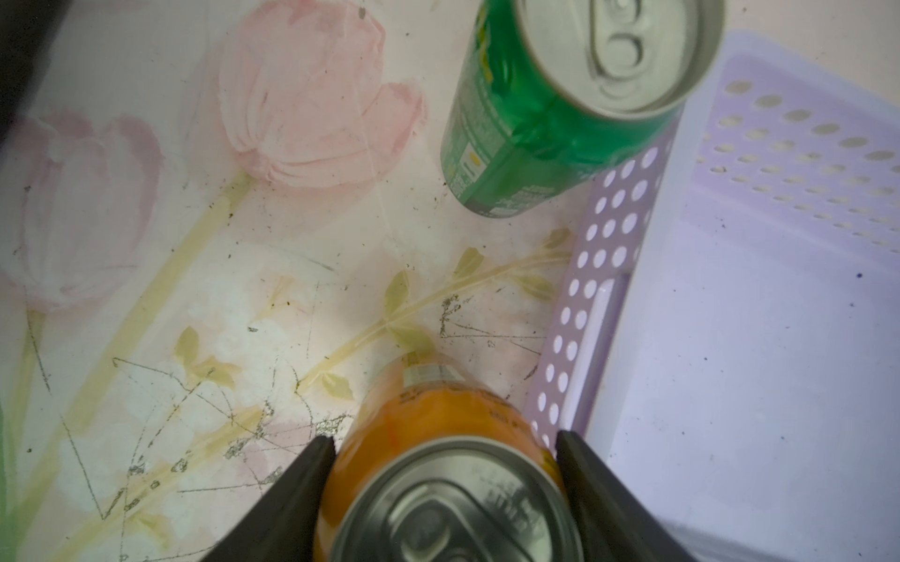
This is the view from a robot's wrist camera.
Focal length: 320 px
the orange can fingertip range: 3 cm
